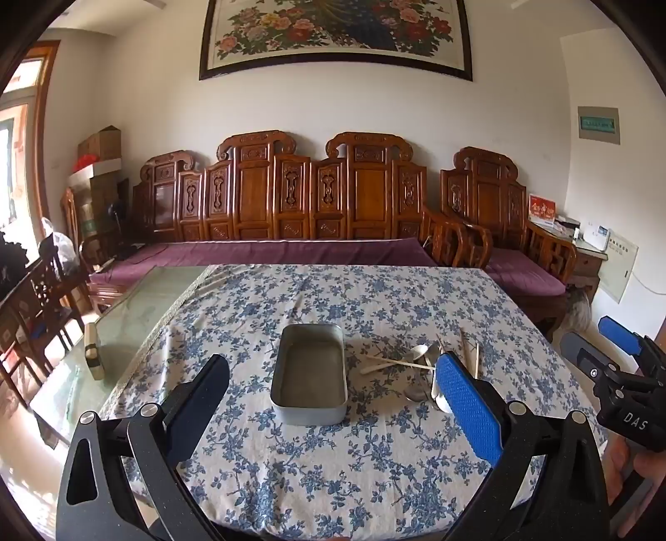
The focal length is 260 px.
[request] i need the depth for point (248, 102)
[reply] 126.1cm
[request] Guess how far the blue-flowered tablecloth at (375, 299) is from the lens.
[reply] 71.2cm
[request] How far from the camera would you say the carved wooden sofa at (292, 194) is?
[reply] 144.5cm
